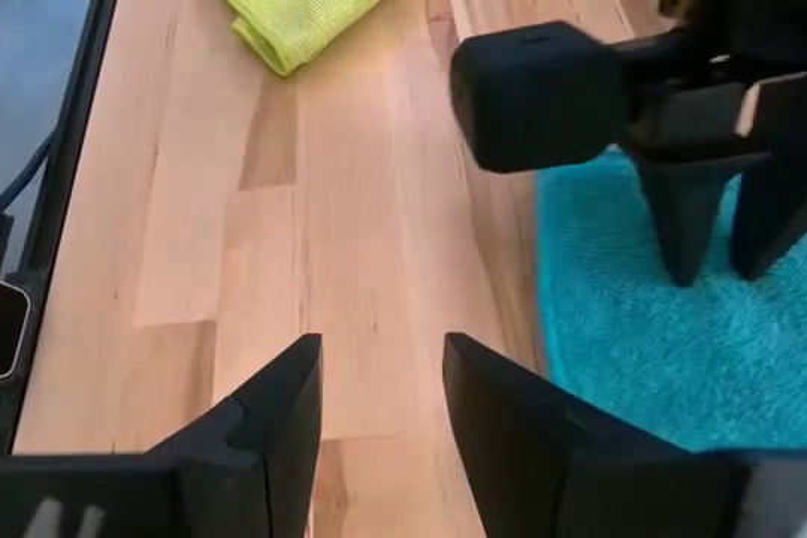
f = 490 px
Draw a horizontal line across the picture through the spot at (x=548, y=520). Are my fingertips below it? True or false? false
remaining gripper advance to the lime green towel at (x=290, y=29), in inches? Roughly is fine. 8 inches
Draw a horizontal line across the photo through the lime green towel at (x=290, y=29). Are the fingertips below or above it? below
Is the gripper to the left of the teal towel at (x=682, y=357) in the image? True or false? true
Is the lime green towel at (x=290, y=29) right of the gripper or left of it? left
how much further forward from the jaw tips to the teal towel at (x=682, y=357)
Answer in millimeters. 66 millimeters
